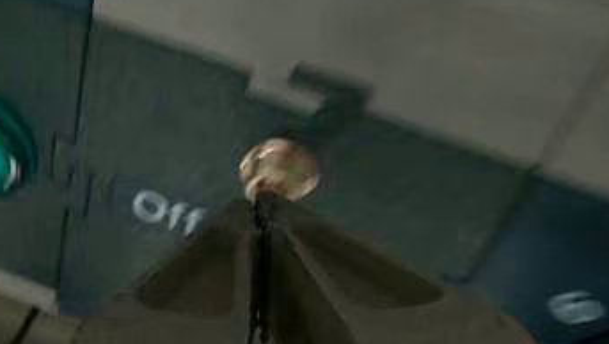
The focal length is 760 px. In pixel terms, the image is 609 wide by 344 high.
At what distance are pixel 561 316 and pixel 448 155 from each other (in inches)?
2.09

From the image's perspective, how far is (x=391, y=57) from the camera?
0.514 feet

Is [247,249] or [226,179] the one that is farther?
[226,179]

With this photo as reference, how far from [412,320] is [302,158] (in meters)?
0.091

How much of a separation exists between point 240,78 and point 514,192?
6.4cm

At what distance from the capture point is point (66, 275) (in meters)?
0.222

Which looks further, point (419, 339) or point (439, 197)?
point (439, 197)

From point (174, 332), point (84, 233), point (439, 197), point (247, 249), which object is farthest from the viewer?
point (84, 233)

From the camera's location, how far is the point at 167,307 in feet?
0.296

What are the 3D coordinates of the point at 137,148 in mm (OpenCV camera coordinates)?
(-42, -6, 186)

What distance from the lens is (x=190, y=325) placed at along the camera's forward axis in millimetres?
86

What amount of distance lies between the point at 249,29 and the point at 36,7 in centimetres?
5.1

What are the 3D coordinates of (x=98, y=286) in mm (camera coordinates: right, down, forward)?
(-61, 34, 223)

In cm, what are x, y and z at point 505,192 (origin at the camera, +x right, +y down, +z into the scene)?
(4.3, 0.4, 17.3)

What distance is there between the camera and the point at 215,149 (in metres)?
0.181

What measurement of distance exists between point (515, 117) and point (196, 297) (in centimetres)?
9.1

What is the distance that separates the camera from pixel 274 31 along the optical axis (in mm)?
158

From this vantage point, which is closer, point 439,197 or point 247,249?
point 247,249

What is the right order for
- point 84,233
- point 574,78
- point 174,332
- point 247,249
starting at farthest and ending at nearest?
point 84,233
point 574,78
point 247,249
point 174,332

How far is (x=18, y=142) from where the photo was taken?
0.189 metres

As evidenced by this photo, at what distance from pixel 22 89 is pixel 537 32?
120mm

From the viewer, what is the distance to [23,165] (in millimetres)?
194

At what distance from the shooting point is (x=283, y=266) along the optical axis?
0.117 m
